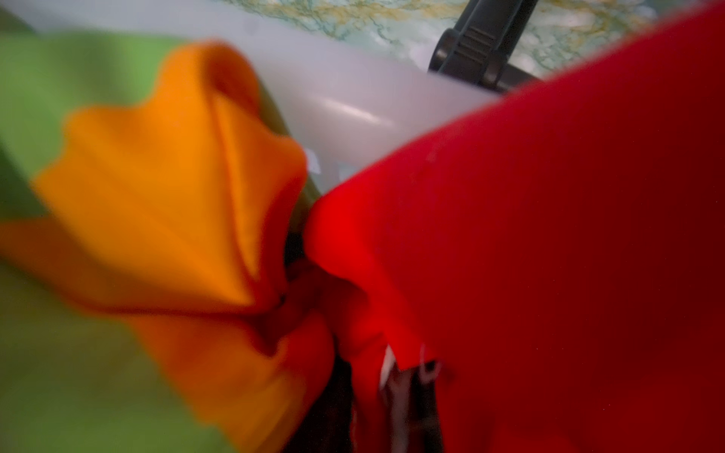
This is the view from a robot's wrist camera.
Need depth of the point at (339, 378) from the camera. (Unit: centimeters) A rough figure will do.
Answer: About 7 centimeters from the camera.
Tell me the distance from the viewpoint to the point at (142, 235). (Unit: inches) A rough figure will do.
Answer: It's roughly 2 inches from the lens.
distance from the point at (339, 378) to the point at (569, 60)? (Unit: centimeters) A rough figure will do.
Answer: They're about 24 centimeters apart.
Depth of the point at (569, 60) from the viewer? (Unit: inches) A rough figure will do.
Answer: That's 7 inches.
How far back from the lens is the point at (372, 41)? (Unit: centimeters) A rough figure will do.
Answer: 18 centimeters or so.
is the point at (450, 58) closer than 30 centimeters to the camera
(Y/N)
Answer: Y
